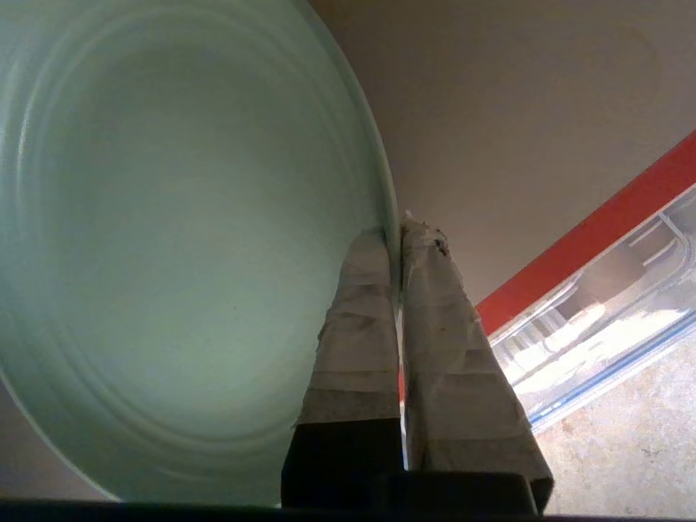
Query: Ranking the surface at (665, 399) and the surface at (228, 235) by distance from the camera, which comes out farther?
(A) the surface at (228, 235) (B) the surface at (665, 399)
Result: (B)
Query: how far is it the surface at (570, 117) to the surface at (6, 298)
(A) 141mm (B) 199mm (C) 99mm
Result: (B)
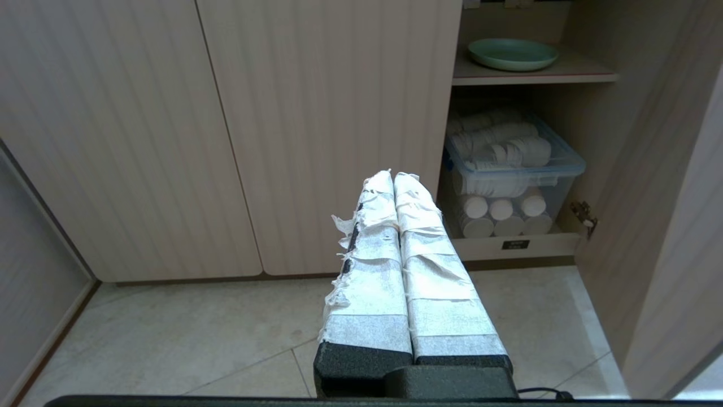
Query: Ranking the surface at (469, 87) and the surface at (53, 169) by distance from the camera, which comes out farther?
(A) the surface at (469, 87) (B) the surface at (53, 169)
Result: (A)
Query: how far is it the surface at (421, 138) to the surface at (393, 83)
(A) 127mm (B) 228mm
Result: (A)
